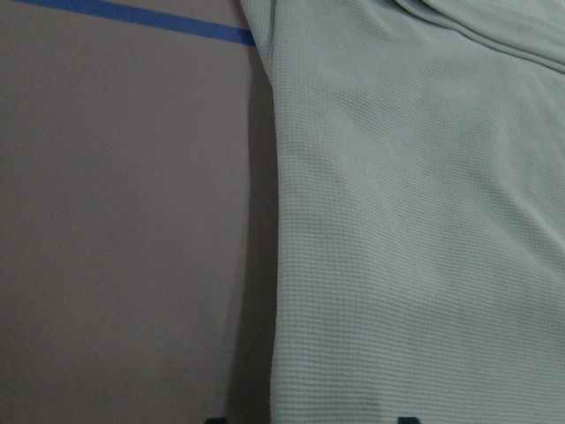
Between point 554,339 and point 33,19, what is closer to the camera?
point 33,19

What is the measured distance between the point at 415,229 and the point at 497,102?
11.7 centimetres

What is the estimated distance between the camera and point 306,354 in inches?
6.31

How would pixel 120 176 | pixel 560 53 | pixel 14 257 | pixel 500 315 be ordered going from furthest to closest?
pixel 560 53 > pixel 500 315 > pixel 120 176 > pixel 14 257

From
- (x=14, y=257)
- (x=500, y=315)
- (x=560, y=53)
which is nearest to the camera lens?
(x=14, y=257)

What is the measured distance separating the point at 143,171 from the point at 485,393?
18.6cm

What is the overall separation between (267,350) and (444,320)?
8.9cm

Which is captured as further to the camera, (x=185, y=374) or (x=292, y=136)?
(x=292, y=136)

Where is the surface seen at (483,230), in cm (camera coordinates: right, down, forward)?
(10.9, 0.9, 22.4)

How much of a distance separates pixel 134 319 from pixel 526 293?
197 mm

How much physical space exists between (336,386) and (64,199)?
0.429ft

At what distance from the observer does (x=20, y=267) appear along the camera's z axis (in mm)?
151

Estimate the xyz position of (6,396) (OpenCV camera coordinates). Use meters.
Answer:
(-0.093, 0.061, 0.137)

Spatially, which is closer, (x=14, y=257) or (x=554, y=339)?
(x=14, y=257)

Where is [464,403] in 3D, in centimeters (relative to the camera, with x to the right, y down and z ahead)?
(8.3, 8.6, 18.6)

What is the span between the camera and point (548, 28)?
0.308 m

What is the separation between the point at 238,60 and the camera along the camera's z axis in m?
0.213

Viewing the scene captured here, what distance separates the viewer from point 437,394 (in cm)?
18.3

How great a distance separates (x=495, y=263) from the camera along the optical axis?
21.9 cm

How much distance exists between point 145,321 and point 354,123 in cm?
14.0

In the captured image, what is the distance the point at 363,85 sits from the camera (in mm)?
232

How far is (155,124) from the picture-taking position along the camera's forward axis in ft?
0.613

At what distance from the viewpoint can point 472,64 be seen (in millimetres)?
266
